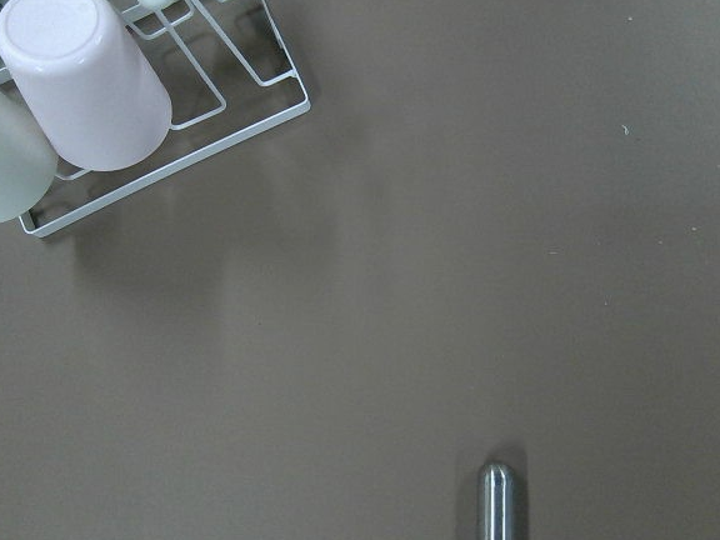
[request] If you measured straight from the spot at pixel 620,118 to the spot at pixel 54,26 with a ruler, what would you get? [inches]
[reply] Somewhere around 14 inches.
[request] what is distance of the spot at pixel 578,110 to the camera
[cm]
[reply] About 42 centimeters.
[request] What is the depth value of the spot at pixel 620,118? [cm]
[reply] 42 centimeters or so.
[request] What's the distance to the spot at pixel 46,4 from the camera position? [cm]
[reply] About 28 centimeters from the camera.
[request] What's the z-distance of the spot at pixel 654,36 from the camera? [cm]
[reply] The camera is 43 centimeters from the spot at pixel 654,36.
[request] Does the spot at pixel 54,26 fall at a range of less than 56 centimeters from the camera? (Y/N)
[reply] Y
